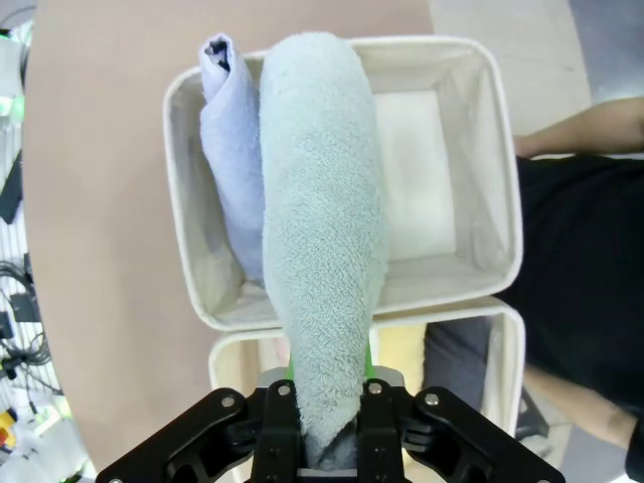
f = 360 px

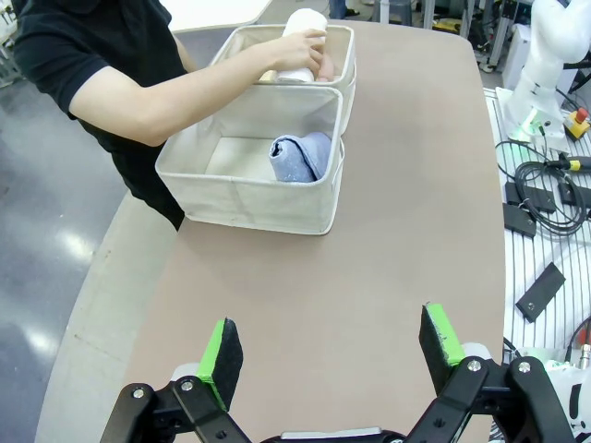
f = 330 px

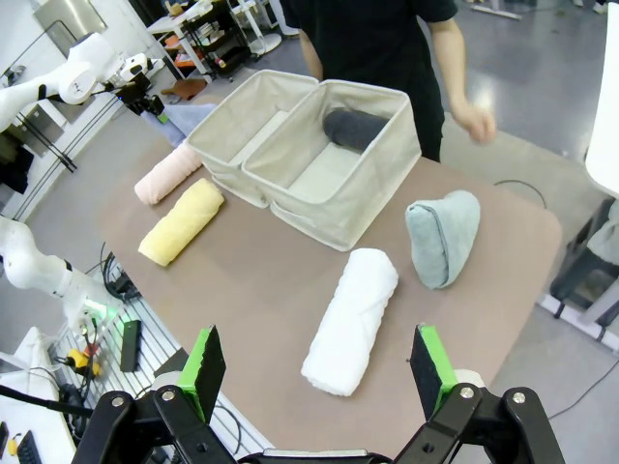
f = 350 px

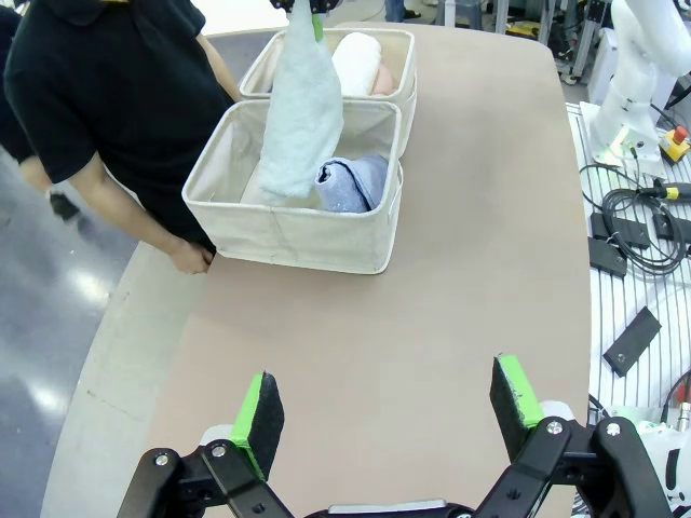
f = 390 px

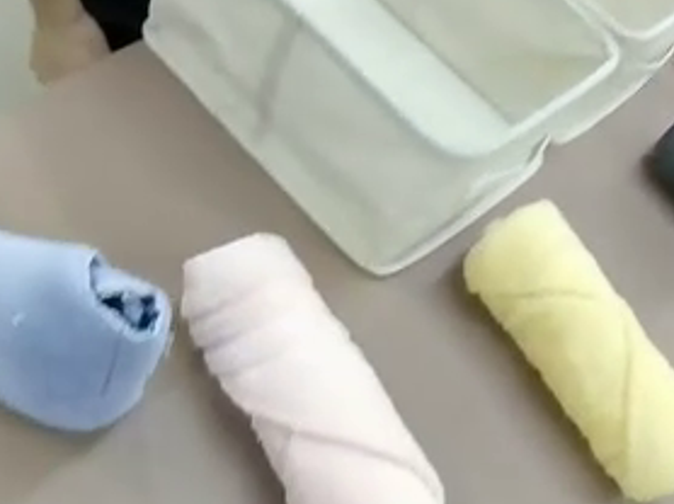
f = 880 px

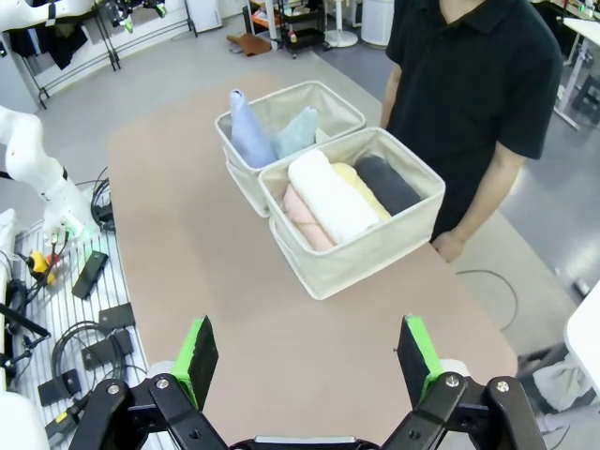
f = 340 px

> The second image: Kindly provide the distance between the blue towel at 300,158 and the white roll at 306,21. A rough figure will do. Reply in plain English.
The distance separating the blue towel at 300,158 and the white roll at 306,21 is roughly 338 millimeters.
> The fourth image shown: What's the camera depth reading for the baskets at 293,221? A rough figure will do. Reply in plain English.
The camera sees the baskets at 293,221 at a depth of 488 millimeters.
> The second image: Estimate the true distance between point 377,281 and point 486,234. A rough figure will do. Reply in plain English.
The actual distance between point 377,281 and point 486,234 is close to 223 millimeters.
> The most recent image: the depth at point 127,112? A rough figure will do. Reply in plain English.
From where the picture was taken, point 127,112 is about 2621 millimeters away.
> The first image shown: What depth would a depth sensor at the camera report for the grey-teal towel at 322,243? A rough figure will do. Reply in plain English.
Relative to the camera, the grey-teal towel at 322,243 sits at a depth of 122 millimeters.
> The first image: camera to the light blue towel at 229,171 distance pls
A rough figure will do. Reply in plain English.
The distance from the camera to the light blue towel at 229,171 is 292 millimeters.
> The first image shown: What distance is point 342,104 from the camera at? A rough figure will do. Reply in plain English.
The distance between the lens and point 342,104 is 150 millimeters.
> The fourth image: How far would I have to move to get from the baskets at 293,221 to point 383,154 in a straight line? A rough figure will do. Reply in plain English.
The straight-line distance between the baskets at 293,221 and point 383,154 is 245 millimeters.
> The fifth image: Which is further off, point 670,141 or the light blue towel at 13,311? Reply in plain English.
Comparing the light blue towel at 13,311 and point 670,141, the more distant object is point 670,141.
